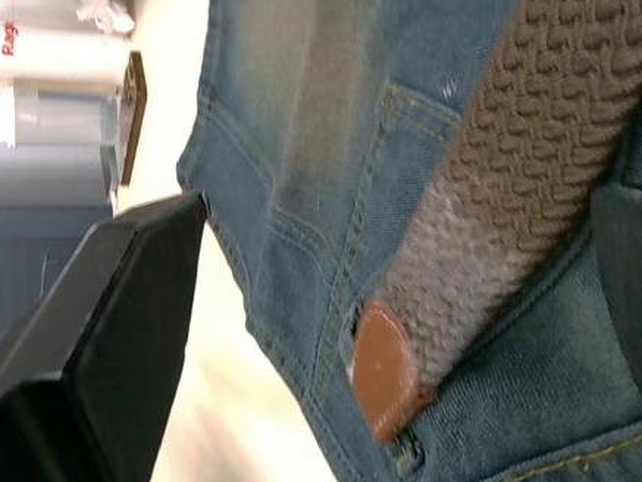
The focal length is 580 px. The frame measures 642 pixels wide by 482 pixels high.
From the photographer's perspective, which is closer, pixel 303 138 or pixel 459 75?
pixel 459 75

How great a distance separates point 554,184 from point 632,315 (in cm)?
2.7

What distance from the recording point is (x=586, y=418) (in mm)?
103

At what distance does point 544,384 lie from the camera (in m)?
0.112

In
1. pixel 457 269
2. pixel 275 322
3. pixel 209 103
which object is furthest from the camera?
pixel 209 103

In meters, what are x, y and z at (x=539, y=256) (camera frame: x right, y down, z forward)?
(0.042, 0.003, 0.109)

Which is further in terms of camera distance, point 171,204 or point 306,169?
point 306,169

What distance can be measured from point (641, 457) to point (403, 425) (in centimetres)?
6.8

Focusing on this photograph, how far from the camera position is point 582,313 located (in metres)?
0.102

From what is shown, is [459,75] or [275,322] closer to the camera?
[459,75]

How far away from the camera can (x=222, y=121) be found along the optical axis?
0.344 meters

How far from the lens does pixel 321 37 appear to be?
0.717ft

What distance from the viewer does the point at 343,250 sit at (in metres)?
0.198

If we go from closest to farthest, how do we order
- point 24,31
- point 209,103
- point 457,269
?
point 457,269 → point 209,103 → point 24,31

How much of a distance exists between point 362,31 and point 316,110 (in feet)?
0.131

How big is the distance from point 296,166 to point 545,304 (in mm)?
141

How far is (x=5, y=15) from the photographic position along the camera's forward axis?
2.262 feet

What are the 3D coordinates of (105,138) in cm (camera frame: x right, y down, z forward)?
(-27.8, -13.2, 74.5)

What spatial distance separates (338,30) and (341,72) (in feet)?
0.058

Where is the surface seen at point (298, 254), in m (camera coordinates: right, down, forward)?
(-0.009, 0.005, 0.232)

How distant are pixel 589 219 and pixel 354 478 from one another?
12.8 centimetres

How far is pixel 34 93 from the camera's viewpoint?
72.2 centimetres

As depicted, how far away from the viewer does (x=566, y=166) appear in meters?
0.099
